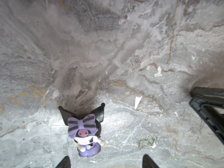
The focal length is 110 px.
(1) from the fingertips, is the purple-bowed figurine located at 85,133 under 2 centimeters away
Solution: No.
